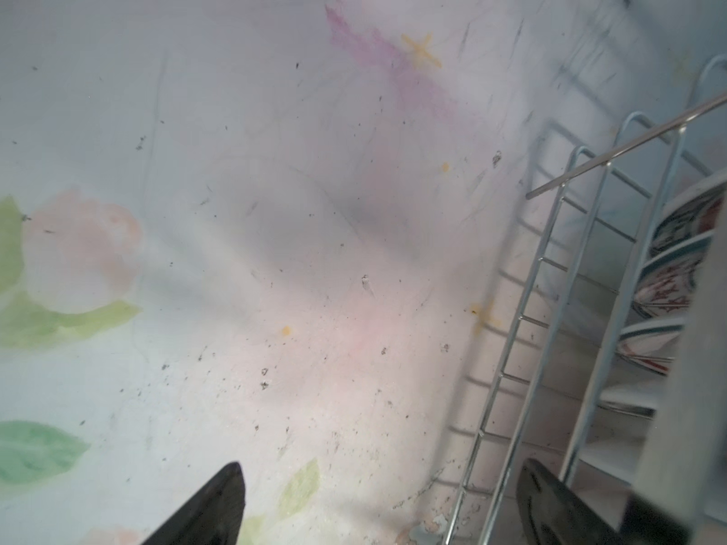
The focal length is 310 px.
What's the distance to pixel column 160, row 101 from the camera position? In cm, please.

13.7 centimeters

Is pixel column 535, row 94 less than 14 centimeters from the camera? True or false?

false

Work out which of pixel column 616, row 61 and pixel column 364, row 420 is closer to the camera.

pixel column 364, row 420

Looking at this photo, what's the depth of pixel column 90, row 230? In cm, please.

13.1 centimeters

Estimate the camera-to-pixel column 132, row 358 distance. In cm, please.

13.4 centimeters

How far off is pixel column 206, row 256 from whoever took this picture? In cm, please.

14.1 centimeters

